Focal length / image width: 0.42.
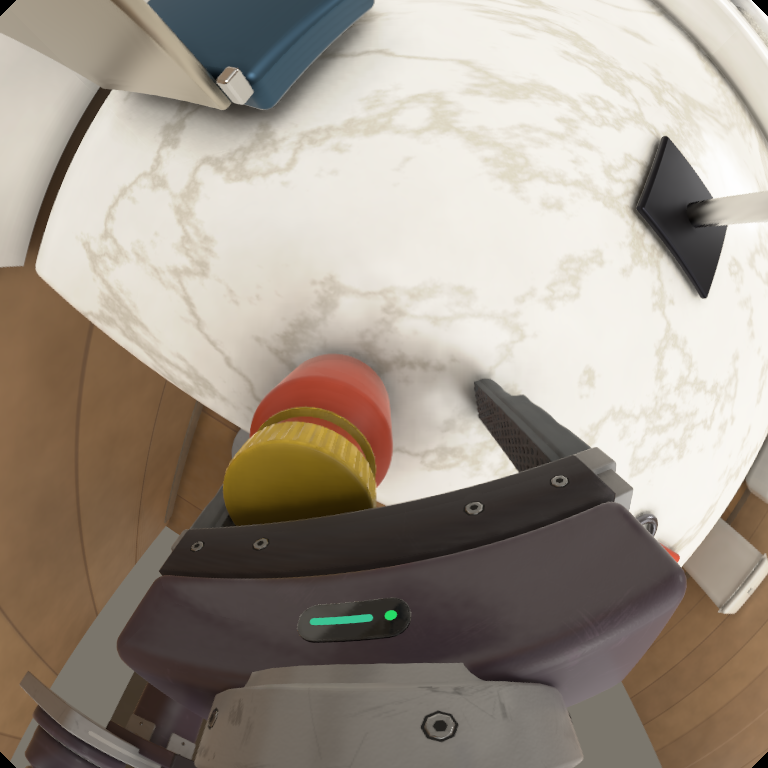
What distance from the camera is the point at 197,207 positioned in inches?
5.88

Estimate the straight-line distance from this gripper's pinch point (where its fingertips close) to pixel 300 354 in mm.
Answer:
61

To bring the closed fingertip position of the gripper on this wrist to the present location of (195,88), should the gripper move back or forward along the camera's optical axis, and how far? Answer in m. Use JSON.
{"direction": "back", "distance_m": 0.103}

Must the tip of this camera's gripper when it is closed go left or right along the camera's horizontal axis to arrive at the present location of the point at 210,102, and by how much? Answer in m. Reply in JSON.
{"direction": "left", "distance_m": 0.083}

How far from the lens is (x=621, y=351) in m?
0.176

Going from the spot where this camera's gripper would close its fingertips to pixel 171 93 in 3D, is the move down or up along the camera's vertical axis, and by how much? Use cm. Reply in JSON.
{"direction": "up", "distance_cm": 17.3}

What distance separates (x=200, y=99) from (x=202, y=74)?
1.02 inches

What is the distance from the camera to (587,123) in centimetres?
13.3

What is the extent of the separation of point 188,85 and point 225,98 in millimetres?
21

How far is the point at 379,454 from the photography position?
4.81 inches

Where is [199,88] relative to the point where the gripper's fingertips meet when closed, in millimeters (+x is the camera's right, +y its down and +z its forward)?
(-81, -153, -104)

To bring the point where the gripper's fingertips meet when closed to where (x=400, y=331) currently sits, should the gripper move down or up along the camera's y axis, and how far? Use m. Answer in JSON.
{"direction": "up", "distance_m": 0.051}

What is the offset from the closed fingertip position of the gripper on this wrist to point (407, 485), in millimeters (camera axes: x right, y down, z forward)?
(15, 42, 13)

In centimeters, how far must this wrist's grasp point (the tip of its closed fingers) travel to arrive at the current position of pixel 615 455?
18.1

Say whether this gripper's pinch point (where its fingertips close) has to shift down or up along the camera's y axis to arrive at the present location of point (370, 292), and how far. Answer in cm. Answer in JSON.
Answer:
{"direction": "up", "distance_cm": 7.1}

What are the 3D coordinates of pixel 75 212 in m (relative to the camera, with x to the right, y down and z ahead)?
(-0.241, -0.134, 0.140)

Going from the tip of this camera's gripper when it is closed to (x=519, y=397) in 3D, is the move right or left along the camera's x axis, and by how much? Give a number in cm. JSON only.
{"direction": "right", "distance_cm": 6.2}

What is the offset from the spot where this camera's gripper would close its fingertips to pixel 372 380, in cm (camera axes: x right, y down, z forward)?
(-0.5, -2.4, -3.2)

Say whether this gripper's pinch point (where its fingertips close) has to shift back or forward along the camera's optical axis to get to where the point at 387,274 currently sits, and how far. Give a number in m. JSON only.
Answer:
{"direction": "back", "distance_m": 0.021}

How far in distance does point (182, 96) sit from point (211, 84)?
32 millimetres
